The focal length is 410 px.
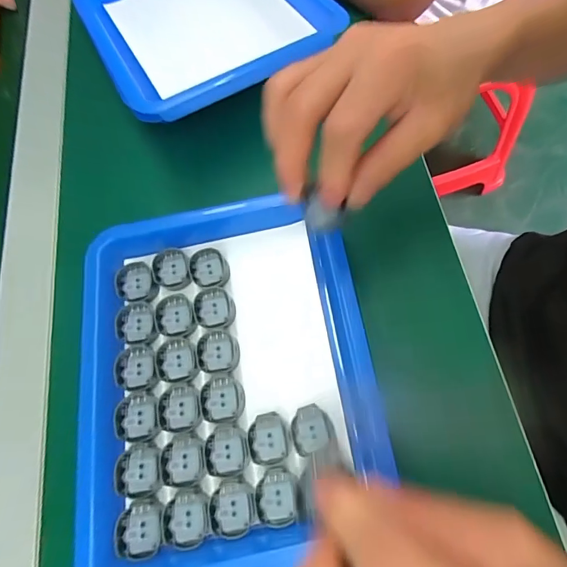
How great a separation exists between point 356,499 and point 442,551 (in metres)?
0.033

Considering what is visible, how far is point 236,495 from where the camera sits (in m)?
0.254

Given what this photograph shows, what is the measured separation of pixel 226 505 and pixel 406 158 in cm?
22.0

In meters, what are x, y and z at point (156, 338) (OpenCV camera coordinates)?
(-0.081, 0.034, 0.287)

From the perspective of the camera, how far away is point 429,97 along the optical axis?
187 millimetres

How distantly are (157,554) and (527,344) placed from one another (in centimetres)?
33.1

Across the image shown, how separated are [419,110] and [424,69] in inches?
0.75

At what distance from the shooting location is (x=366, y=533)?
147 millimetres

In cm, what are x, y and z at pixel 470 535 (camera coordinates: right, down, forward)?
(6.6, 8.6, 14.4)

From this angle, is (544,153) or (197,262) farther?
(544,153)

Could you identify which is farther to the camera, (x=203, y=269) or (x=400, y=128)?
(x=203, y=269)

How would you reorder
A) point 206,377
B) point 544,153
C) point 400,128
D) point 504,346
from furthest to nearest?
point 544,153
point 504,346
point 206,377
point 400,128

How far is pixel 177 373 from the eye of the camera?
0.280 m

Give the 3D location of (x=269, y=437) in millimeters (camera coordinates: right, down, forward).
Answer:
(-6, 91, 260)

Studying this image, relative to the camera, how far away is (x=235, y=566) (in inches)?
9.08

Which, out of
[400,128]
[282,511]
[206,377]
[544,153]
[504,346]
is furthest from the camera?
[544,153]

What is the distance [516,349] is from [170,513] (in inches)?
12.36

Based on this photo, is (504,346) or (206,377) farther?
(504,346)

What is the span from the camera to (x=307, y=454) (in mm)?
253

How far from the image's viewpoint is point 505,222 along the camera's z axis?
1089mm

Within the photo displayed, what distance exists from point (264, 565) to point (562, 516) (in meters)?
0.250

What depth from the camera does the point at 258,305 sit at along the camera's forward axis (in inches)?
12.04

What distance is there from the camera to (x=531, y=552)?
13.8 centimetres
